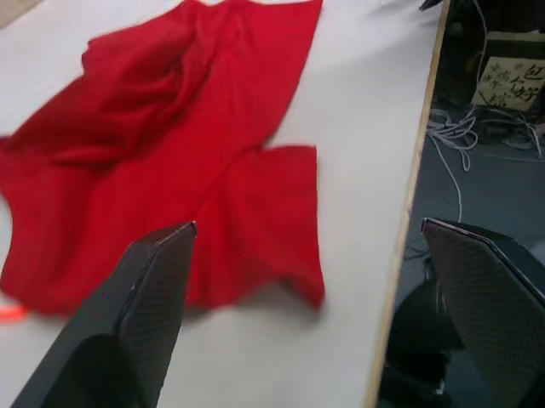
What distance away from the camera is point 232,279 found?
0.192 m

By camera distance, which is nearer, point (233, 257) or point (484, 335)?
point (484, 335)

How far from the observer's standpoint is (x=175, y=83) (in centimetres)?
30.5

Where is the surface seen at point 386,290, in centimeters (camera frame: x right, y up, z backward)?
(6.6, -5.0, -19.3)

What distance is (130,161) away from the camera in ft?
0.891

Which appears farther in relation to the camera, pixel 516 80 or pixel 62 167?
pixel 516 80

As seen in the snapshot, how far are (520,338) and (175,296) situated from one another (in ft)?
0.241

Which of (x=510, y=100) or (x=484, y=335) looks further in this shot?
(x=510, y=100)

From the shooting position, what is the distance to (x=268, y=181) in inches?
9.61

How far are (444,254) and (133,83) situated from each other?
0.894 feet

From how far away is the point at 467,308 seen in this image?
0.080 metres

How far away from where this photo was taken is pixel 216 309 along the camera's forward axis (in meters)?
0.190

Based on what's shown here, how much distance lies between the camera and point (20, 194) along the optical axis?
25.6cm

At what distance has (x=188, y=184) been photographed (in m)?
0.250

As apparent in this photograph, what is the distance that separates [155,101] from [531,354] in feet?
0.968

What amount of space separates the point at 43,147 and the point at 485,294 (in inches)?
12.34

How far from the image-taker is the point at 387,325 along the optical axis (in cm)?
18.0

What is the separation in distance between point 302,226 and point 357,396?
9.7 centimetres

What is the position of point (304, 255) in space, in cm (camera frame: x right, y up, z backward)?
(1.9, -3.0, -19.6)

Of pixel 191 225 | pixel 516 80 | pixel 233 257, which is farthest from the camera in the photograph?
pixel 516 80

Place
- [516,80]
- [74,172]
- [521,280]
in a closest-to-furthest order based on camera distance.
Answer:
[521,280] < [74,172] < [516,80]

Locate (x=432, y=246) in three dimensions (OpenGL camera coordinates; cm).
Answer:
(4.7, -1.3, -9.8)

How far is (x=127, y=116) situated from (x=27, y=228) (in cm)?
11.1
